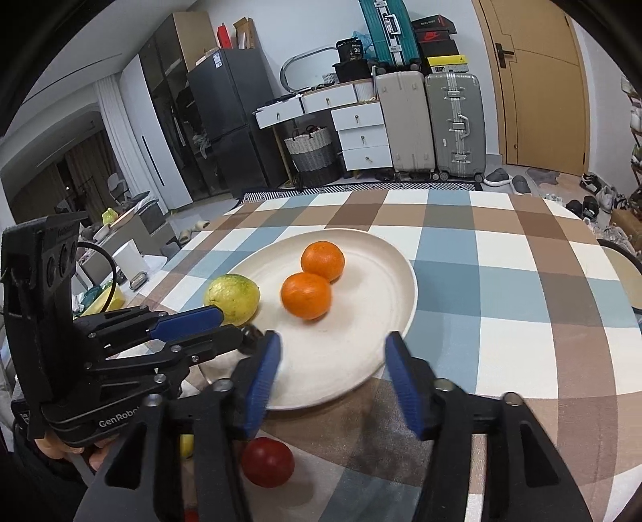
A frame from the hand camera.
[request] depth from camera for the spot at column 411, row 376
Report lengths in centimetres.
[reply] 8.4 cm.
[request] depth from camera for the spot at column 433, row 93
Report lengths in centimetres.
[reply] 113.2 cm.
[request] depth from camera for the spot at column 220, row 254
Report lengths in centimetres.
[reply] 37.7 cm.
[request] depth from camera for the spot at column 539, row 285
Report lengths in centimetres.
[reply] 17.3 cm.
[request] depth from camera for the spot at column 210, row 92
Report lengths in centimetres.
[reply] 155.9 cm.
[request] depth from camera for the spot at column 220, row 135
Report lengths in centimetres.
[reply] 187.0 cm.
